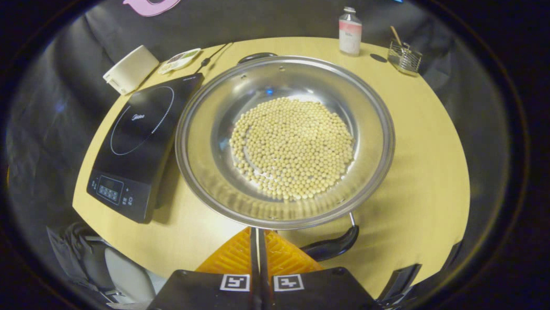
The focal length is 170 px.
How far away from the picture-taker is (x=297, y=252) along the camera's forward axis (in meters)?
0.095

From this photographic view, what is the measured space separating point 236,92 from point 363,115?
0.639 feet

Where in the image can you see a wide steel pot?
(206, 140)

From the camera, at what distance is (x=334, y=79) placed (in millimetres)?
216

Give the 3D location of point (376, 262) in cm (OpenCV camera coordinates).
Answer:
(14.8, 16.3, 15.6)

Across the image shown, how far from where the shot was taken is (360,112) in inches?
8.11

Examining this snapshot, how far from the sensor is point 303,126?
9.61 inches

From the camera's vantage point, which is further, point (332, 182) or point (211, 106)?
point (211, 106)

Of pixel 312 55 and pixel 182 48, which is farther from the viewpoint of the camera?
pixel 182 48

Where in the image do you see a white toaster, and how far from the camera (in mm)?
[130, 69], 361 mm

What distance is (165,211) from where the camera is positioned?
220mm

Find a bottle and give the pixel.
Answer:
(350,30)

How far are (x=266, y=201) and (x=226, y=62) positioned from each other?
1.476ft

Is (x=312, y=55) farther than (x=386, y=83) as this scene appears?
Yes

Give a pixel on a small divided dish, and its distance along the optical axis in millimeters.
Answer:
(180,59), 456 millimeters

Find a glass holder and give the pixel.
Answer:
[403,57]

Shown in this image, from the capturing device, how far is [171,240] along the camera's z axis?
0.196m

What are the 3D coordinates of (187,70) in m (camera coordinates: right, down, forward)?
(-0.267, -0.310, 0.423)

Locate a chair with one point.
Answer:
(126, 277)

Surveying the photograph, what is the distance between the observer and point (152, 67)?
1.534 ft

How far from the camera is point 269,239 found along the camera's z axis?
11.7 cm

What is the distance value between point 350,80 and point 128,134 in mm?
403

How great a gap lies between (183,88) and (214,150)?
18.7 centimetres
